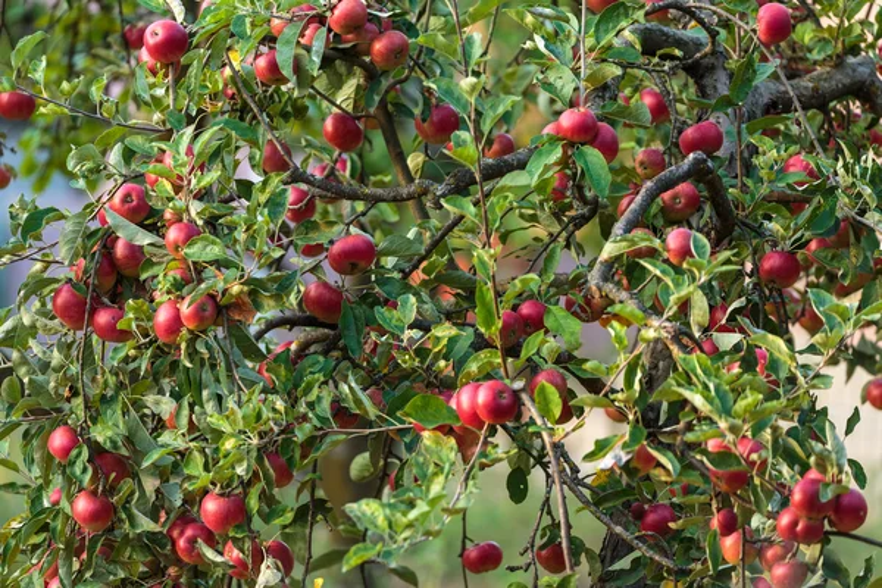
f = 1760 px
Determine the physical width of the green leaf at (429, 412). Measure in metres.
I'd put it at 0.04 metres.
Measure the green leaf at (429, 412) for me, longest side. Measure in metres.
My estimate is 0.07 metres.
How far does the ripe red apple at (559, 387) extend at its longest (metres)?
around 0.07 metres
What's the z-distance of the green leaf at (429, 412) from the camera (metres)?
About 2.18 metres from the camera.
